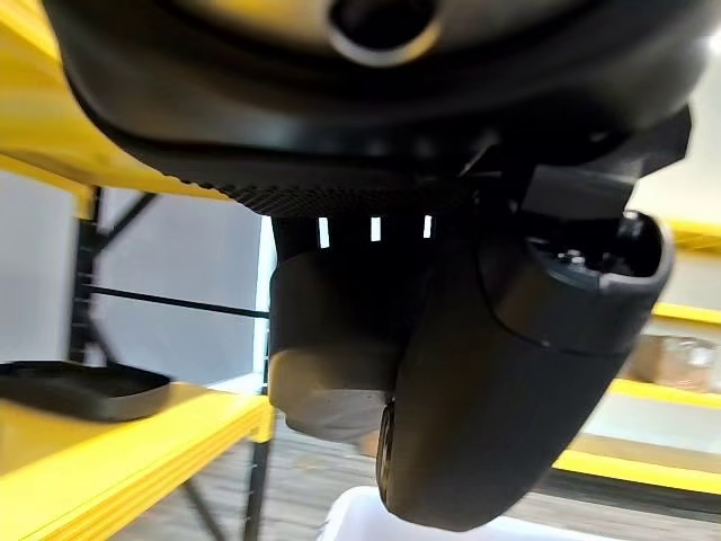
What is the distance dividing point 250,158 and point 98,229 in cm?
94.0

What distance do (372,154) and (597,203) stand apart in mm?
41

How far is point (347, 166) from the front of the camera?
6.2 centimetres

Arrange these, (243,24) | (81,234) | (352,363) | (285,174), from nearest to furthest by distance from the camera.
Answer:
(243,24), (285,174), (352,363), (81,234)

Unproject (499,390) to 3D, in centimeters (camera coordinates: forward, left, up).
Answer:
(7.1, -2.6, -2.2)

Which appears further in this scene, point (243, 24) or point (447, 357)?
point (447, 357)

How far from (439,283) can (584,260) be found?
0.088 feet

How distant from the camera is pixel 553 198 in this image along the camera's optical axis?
0.060 meters

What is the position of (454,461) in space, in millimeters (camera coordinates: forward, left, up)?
(84, -19, -43)

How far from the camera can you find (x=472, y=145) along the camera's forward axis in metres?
0.058

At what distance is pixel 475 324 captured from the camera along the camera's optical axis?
6.9cm

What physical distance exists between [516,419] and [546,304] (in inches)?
1.07

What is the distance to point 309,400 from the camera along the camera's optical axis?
0.100m

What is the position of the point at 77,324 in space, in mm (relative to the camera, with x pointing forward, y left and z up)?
(765, 667, -86)

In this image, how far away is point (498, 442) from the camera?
0.078m

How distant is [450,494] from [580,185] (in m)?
0.081

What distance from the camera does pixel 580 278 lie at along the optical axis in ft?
0.197

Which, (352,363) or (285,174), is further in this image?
(352,363)

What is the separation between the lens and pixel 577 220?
6.2 cm

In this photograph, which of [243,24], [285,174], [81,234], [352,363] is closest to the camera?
[243,24]

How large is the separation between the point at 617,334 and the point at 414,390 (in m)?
0.044

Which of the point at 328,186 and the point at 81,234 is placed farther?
the point at 81,234

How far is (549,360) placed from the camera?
65mm
